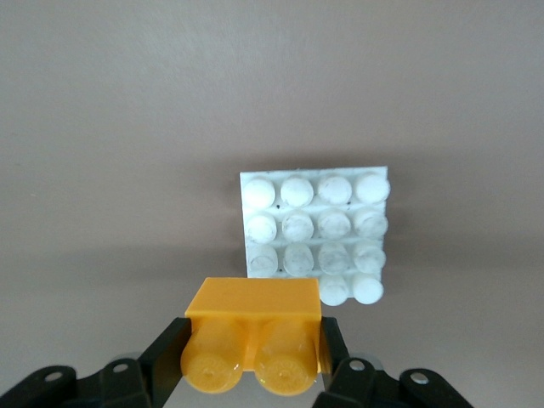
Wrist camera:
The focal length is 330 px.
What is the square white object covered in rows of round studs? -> A toy building brick
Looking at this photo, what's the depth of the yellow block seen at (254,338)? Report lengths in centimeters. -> Approximately 15.3 centimeters.
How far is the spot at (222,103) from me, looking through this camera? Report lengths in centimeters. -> Approximately 27.1 centimeters.
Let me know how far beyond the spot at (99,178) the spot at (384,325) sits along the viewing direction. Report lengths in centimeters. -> My estimate is 5.3 centimeters.
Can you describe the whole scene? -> A black gripper reaches in from the bottom of the view with a yellow-orange toy block between its fingers. Just beyond it is a white studded brick, partly hidden by the yellow-orange block. Both are seen against a plain grayish surface with soft shadows.
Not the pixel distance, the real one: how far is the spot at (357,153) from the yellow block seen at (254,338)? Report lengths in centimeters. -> Straight line: 18.9 centimeters.
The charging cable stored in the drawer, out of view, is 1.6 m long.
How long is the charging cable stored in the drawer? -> The charging cable is 1.6 m long.
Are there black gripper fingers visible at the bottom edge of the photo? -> Yes, black gripper fingers can be seen at the bottom edge.
